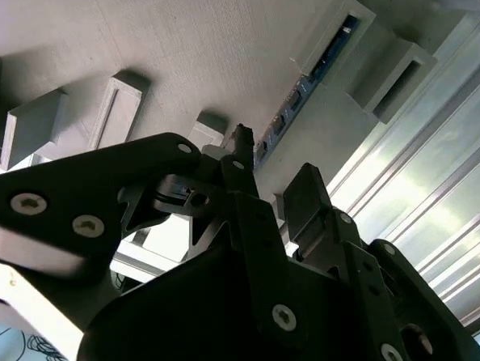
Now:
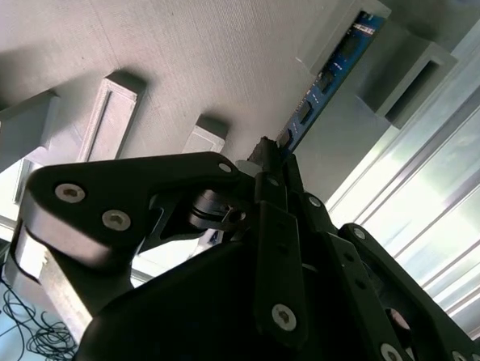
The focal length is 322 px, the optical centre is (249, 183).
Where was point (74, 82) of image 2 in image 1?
[82, 81]
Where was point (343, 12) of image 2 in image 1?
[332, 16]
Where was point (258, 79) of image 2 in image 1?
[255, 78]
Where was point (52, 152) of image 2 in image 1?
[61, 147]
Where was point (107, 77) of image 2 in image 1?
[114, 76]
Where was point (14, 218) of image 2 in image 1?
hidden
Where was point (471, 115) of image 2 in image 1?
[455, 111]
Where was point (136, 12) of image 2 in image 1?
[141, 16]
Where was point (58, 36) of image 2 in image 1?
[68, 38]
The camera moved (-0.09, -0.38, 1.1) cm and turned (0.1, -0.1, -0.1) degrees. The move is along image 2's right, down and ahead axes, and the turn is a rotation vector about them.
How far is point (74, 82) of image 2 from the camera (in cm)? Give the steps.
In image 1: (82, 81)
Lens distortion: small
Without the rotation = (82, 81) rotated by (-0.1, 0.1, 0.1) degrees = (83, 81)
Parallax in x = 83 - 74 = 9 px, too small to triangulate
Depth ≈ 16.1 cm
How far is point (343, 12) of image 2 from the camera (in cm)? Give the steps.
In image 1: (332, 16)
Lens distortion: small
Without the rotation = (332, 16) rotated by (-0.1, 0.1, 0.1) degrees = (333, 17)
Parallax in x = 333 - 343 = -10 px
Pixels from centre = 333 - 249 = 84 px
Depth = (focal length × move right - pixels from centre × move ahead) / parallax = (322 × (-0.09) - 84 × 1.1) / (-10) = (-28.98 - 92.4) / (-10) = -121.38 / (-10) = 12.1 cm
